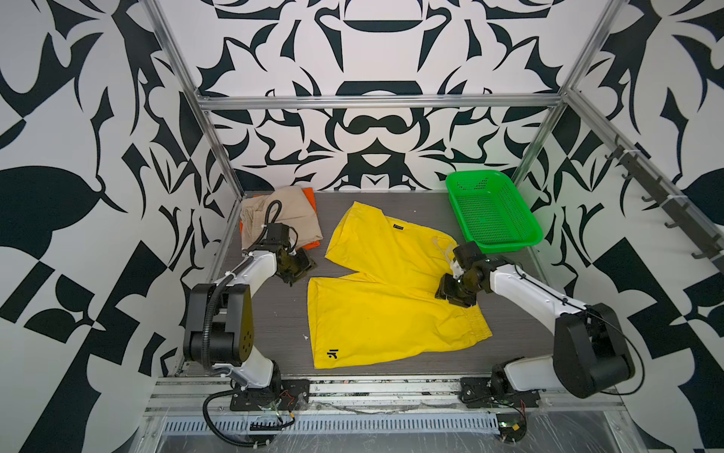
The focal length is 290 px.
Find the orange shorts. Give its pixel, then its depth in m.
(258, 196), 1.156 m
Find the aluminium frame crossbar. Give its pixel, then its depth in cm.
(389, 102), 95.6 cm
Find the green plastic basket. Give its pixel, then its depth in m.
(493, 215), 1.161 m
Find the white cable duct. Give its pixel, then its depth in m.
(449, 421), 0.718 m
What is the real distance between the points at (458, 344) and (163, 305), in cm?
72.3
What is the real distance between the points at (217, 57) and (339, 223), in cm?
66.5
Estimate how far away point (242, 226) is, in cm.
105.4
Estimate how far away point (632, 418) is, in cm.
72.5
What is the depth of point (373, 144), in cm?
110.9
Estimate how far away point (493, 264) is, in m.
0.638
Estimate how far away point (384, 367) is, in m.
0.800
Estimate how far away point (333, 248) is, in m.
1.049
